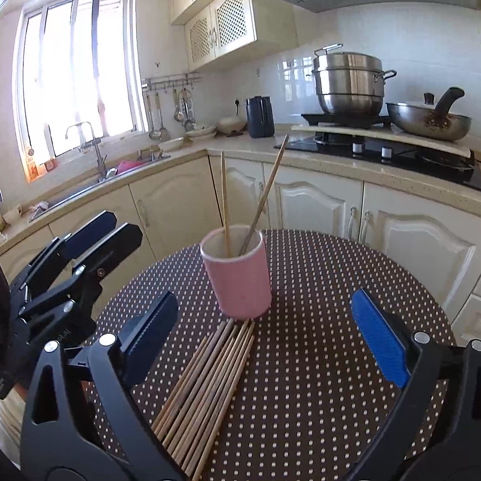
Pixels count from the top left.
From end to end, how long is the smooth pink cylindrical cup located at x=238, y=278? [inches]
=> 5.0 in
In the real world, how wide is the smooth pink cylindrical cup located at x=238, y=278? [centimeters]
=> 7.6 cm
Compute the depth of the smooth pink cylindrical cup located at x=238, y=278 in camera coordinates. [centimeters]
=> 26.4 cm
